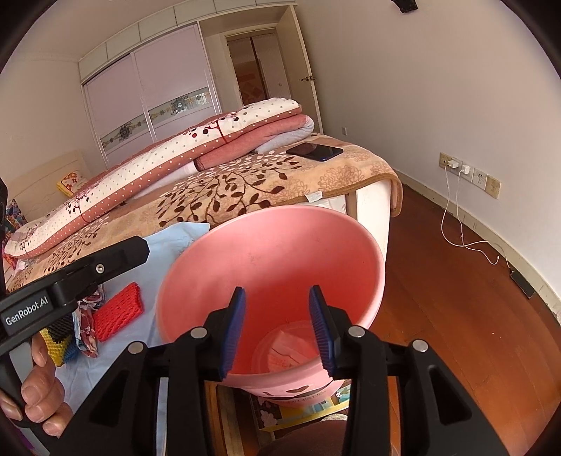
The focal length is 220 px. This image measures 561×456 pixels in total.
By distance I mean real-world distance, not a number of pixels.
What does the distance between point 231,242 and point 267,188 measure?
7.02 inches

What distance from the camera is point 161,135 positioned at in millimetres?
2144

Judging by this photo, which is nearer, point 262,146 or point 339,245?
point 339,245

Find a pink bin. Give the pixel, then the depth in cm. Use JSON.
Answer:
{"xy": [267, 239], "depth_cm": 30.1}

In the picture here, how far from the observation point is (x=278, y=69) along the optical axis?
2.686m

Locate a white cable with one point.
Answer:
(459, 206)

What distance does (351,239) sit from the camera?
225mm

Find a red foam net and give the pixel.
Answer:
[117,312]

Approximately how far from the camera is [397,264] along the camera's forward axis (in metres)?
0.776

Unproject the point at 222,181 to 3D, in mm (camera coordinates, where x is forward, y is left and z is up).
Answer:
(487, 131, 135)

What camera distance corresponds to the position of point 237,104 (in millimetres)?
2570

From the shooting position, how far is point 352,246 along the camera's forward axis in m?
0.224

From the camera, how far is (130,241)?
11.3 cm

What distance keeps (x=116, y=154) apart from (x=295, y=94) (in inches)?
103.56

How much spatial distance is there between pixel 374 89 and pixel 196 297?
1.718 meters

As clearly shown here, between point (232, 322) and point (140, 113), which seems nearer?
point (232, 322)

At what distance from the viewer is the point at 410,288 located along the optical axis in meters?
0.670

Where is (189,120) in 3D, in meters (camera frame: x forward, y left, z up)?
(2.132, 1.049, 1.389)

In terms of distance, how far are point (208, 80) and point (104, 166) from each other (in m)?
1.764

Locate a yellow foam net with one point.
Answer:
(58, 346)

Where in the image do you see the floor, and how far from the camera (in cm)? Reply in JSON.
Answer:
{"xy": [456, 298], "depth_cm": 56.3}

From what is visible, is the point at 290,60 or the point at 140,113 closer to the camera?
the point at 140,113
